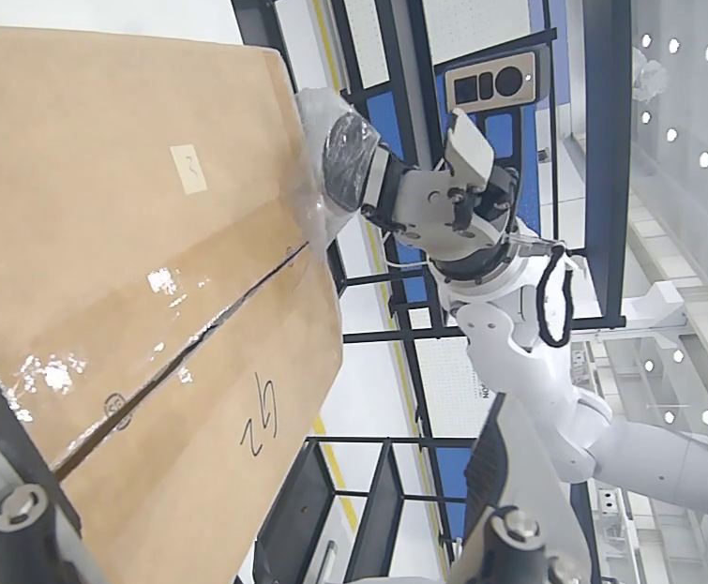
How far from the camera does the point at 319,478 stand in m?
1.887

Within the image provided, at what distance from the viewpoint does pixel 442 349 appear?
3531 mm

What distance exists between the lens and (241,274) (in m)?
0.242

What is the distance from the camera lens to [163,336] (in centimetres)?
17.5

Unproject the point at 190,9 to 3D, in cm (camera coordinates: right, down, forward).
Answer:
(-17.4, -30.2, 50.8)

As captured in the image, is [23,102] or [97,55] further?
[97,55]

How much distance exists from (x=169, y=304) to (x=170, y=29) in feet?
1.341

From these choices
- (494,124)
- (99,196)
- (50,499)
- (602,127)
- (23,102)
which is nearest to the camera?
(50,499)

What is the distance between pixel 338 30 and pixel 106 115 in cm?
311.4

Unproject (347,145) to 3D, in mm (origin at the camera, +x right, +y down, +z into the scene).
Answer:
(-6, -99, 334)

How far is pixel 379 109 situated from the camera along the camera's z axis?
9.723 ft

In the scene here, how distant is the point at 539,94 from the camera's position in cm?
34.3

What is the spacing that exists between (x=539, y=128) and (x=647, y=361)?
10.314ft

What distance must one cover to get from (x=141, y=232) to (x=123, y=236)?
11 millimetres

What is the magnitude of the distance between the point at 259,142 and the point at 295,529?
5.499 ft

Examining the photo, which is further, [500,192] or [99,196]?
[500,192]

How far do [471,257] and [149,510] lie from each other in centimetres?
29.0

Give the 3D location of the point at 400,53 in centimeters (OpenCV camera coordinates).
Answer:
(7.5, -40.0, 86.1)

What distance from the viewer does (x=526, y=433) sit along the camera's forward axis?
11.5cm

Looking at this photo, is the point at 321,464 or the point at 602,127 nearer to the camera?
the point at 602,127

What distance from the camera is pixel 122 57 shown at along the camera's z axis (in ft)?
0.574

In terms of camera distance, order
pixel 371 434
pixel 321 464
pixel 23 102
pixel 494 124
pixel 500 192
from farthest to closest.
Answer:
pixel 371 434 > pixel 321 464 > pixel 494 124 > pixel 500 192 > pixel 23 102

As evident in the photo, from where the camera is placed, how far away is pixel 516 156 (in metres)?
0.375
